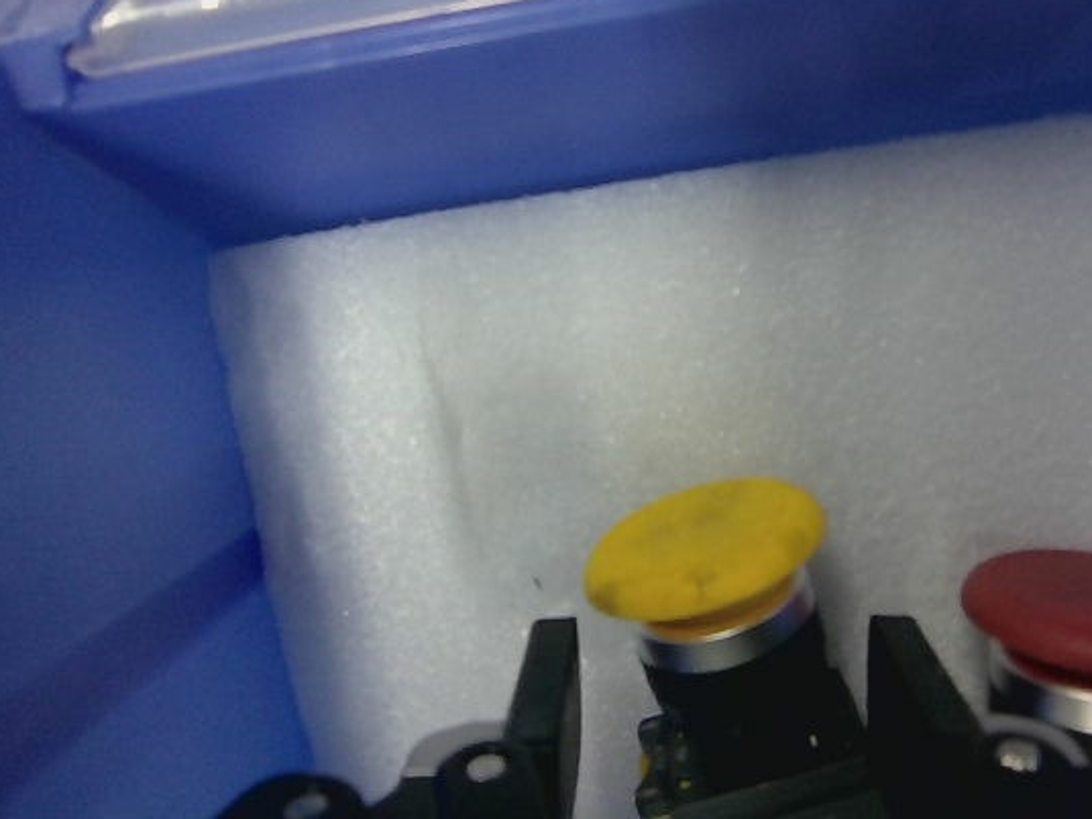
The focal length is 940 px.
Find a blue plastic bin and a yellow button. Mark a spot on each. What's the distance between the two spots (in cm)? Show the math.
Blue plastic bin: at (630, 13), depth: about 13.1 cm
Yellow button: at (703, 553), depth: about 14.7 cm
Difference in the image plane: about 7.9 cm
Depth difference = 14.7 - 13.1 = 1.6 cm
Straight-line distance = sqrt(difference in the image plane^2 + depth difference^2) = sqrt(7.9^2 + 1.6^2) = 8.1 cm
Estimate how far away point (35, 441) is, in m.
0.127
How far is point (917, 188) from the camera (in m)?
0.169
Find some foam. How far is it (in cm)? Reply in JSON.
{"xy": [934, 331], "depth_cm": 17.0}
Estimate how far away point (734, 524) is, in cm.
15.3
